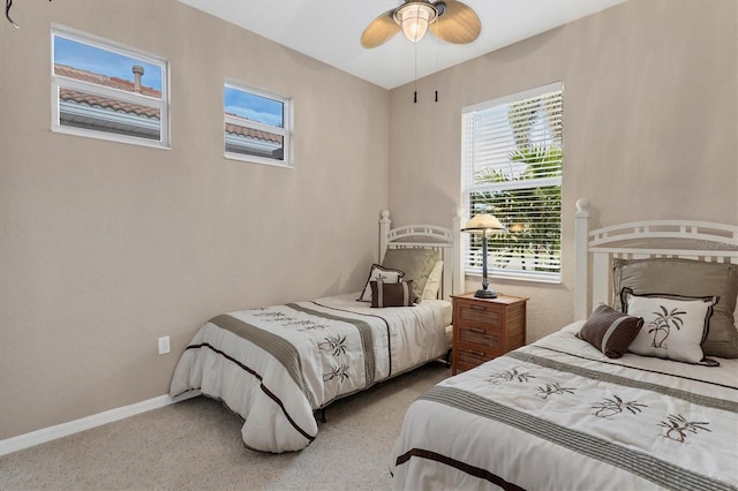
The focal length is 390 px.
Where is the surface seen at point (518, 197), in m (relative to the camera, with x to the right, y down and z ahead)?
(1.32, -0.42, 3.45)

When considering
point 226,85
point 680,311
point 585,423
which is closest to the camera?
point 585,423

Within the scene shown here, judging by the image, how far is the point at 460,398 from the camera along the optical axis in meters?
1.49

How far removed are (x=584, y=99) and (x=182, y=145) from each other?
3.05 metres

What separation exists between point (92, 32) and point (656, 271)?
3.78 meters

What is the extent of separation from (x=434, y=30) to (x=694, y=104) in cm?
178

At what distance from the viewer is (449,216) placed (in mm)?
3881

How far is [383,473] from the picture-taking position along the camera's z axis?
2.00 meters

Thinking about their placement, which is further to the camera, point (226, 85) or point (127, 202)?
point (226, 85)

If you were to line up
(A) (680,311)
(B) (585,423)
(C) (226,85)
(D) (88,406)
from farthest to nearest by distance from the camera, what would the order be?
(C) (226,85), (D) (88,406), (A) (680,311), (B) (585,423)

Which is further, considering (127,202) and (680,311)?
(127,202)

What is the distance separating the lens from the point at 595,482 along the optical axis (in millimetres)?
1057

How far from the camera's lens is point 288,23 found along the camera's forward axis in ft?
10.2

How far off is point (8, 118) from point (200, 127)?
3.57 feet

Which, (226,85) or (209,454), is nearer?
(209,454)

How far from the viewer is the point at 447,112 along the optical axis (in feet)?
12.7

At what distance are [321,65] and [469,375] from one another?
323cm

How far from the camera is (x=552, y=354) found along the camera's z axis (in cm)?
201

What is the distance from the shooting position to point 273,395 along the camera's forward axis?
7.18 ft

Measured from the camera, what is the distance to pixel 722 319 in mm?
2012

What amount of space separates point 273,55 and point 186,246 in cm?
181

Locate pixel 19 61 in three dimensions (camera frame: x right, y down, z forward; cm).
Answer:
(-201, -106, 225)

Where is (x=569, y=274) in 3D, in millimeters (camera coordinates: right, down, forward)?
(1571, 231, 3070)
